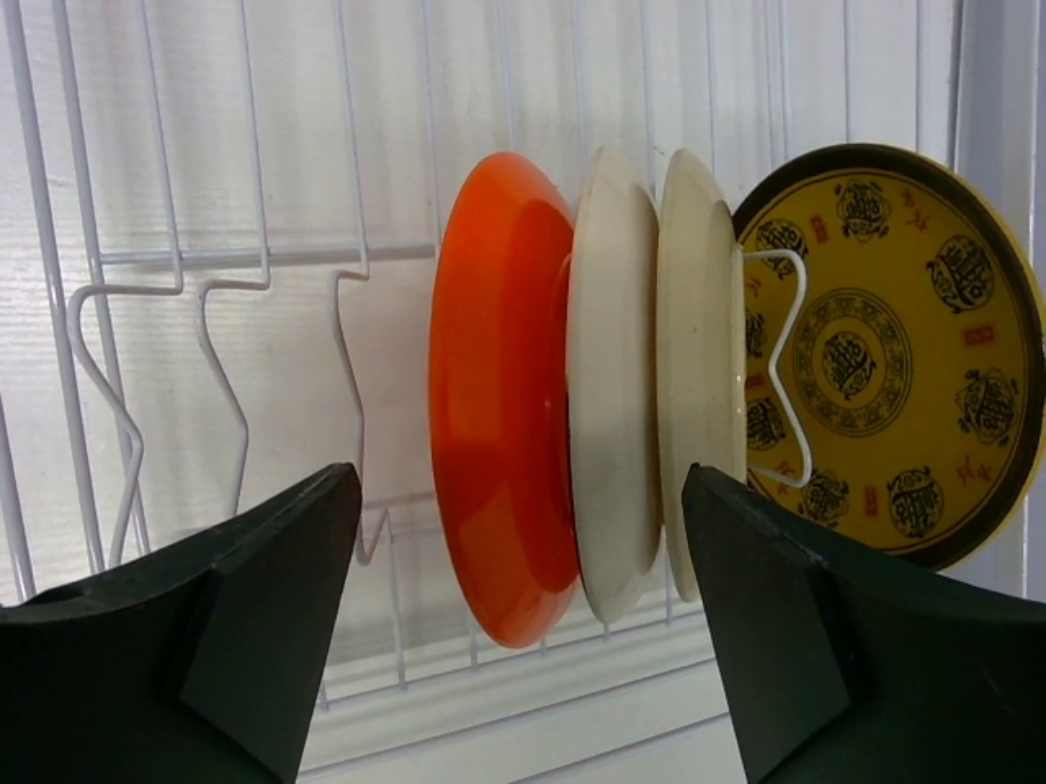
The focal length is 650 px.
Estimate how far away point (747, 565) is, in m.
0.10
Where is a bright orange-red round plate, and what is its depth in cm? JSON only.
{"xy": [499, 298], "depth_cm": 14.5}
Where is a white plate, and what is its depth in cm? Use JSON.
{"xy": [615, 489], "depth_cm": 15.2}
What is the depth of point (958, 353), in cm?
19.4
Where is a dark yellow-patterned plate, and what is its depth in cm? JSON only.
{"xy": [912, 366], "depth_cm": 20.8}
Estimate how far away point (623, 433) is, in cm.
15.1
